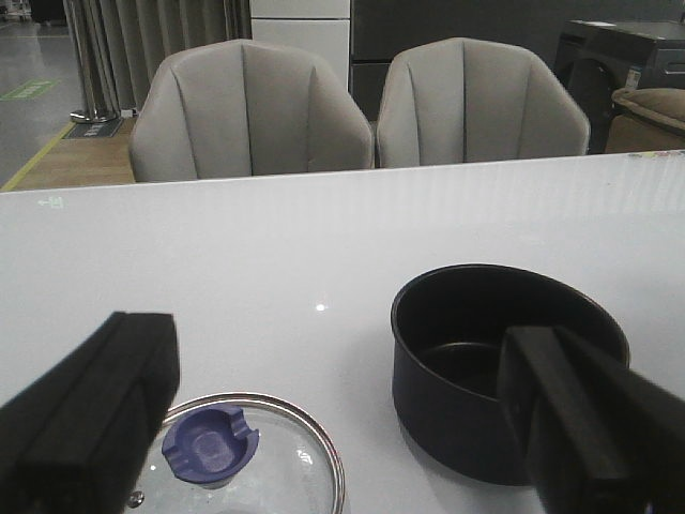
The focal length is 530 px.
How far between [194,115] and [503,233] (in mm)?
664

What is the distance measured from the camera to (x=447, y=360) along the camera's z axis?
0.48 metres

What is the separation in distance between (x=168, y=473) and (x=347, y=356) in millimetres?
180

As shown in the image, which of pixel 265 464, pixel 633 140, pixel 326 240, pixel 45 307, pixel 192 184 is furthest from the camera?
pixel 633 140

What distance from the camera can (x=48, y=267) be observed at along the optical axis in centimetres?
62.8

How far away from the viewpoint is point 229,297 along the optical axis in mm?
578

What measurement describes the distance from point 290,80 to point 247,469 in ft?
2.85

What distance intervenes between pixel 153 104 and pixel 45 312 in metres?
0.57

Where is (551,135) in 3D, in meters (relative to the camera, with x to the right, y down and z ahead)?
(0.455, -0.217, 1.157)

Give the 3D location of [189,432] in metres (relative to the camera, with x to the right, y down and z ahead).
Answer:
(-0.101, 0.130, 0.350)

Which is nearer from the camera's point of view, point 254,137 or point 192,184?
point 192,184

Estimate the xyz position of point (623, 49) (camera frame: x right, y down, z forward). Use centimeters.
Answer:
(97.7, -64.6, 185.7)

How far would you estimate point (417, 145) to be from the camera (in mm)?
1170

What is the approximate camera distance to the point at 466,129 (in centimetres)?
121.7

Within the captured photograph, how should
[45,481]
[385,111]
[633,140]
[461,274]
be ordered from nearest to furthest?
[45,481], [461,274], [385,111], [633,140]

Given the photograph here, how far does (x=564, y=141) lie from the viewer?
45.09 inches

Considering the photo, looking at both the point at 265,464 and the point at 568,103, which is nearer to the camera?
the point at 265,464

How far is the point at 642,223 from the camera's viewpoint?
0.75 meters

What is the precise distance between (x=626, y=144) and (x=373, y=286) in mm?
1509

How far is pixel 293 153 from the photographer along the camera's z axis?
1.13 meters

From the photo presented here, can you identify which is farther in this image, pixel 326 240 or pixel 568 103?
pixel 568 103

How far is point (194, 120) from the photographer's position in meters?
1.06

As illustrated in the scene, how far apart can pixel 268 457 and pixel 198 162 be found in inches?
31.19
